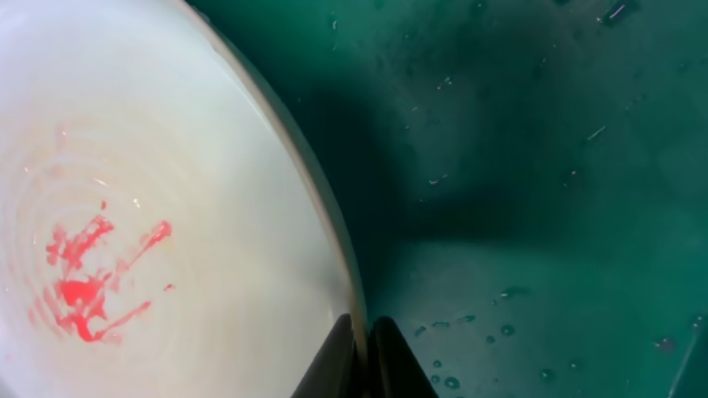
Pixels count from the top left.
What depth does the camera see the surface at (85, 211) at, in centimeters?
12.9
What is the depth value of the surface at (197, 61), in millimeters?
105
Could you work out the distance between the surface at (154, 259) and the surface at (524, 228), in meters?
0.102
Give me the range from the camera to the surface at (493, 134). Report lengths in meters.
0.105
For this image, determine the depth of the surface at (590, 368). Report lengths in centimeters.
11.6
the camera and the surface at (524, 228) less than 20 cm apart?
Yes
